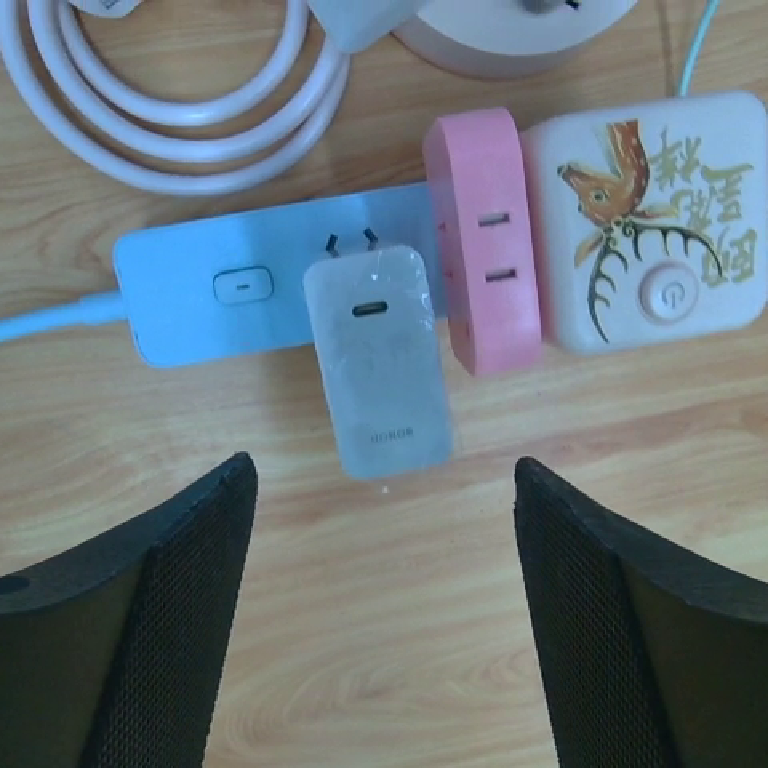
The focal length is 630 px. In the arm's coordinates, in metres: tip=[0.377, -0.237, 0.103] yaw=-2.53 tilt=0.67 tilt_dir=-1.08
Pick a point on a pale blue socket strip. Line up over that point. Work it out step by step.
Pale blue socket strip: pixel (194, 316)
Spot straight below the gripper: (381, 465)
Gap right in the picture ≈ -0.055 m
Gap up in the picture ≈ 0.033 m
Picture right, in the arm's axes = (cos(yaw), sin(yaw)) = (cos(-2.53), sin(-2.53)) = (-0.819, -0.574)
Picture up, in the arm's axes = (-sin(yaw), cos(yaw)) = (0.574, -0.819)
Move = gap right × picture right + gap up × picture up = -0.055 × (-0.819, -0.574) + 0.033 × (0.574, -0.819) = (0.064, 0.005) m
Target = tip + move = (0.377, -0.237) + (0.064, 0.005) = (0.441, -0.232) m
Distance to move = √(0.064² + 0.005²) = 0.064 m
Already lined up (within 0.02 m)? 0.064 ≥ 0.02, so no
